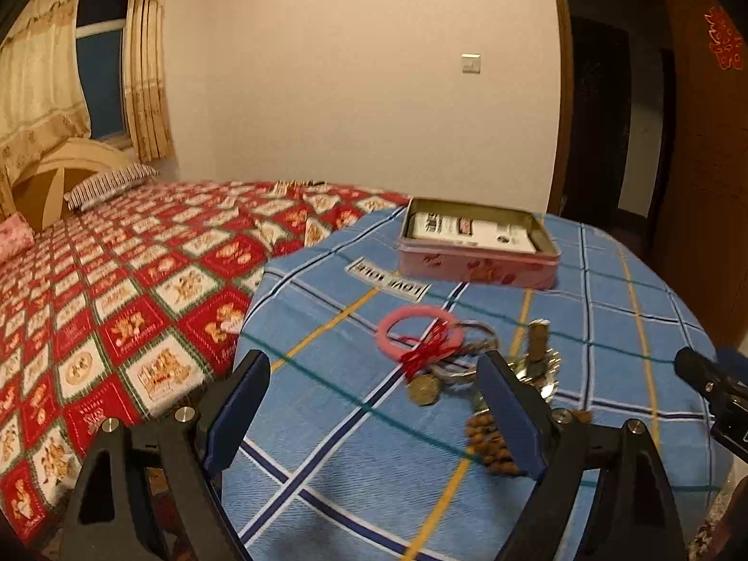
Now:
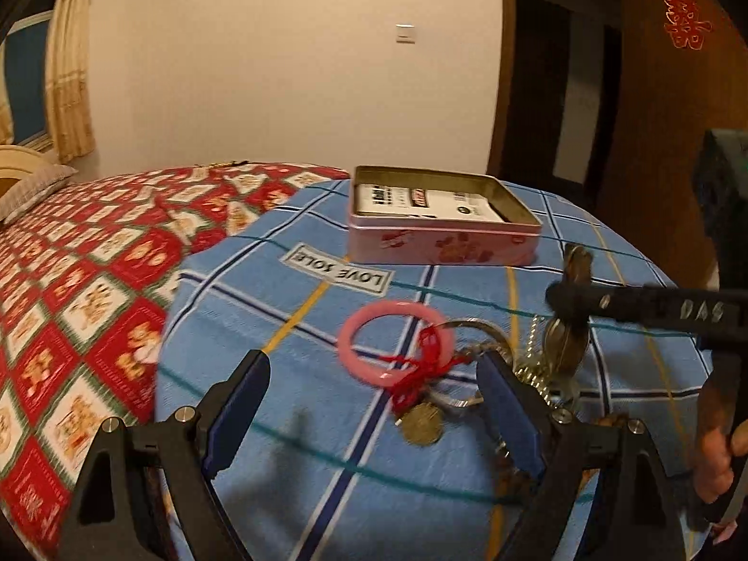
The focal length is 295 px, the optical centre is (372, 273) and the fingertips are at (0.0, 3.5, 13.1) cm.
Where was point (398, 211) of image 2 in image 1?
[445, 238]
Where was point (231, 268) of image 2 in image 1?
[306, 270]
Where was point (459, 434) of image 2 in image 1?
[450, 402]
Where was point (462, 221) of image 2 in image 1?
[494, 249]
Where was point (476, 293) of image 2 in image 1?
[493, 307]
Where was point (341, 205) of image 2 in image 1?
[399, 229]
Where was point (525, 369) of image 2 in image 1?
[512, 363]
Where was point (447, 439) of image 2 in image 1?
[440, 404]
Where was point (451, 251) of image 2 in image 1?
[480, 273]
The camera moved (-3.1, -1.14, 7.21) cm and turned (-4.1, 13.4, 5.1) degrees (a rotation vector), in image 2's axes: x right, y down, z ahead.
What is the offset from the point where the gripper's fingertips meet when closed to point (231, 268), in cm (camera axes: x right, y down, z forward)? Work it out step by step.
Same point in image 1: (306, 270)
Lens distortion: too large to triangulate
Estimated depth ≈ 22.5 cm
Right of the camera ≈ -11.7 cm
Down from the camera ≈ -0.4 cm
Offset = (right, down, depth) - fingertips = (-11.7, -0.4, 22.5) - (0.0, 3.5, 13.1) = (-11.7, -3.9, 9.4) cm
Between the fingers? no
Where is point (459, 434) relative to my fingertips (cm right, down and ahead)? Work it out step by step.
Same point in image 1: (450, 402)
Lens distortion: significant, but it mostly cancels in the depth
Without the rotation = (450, 402) rotated by (4.1, -13.4, -5.1) degrees = (388, 369)
Parallax in x = 388 - 459 = -71 px
Pixels from centre = 388 - 372 = 16 px
Depth = (focal length × move right - pixels from centre × move ahead) / parallax = (295 × (-3.1) - 16 × 7.21) / (-71) = (-914.5 - 115.36) / (-71) = -1029.86 / (-71) = 14.5 cm
Right of the camera ≈ 5.0 cm
Down from the camera ≈ 9.2 cm
Offset = (right, down, depth) - fingertips = (5.0, 9.2, 14.5) - (0.0, 3.5, 13.1) = (5.0, 5.7, 1.4) cm
Between the fingers? no
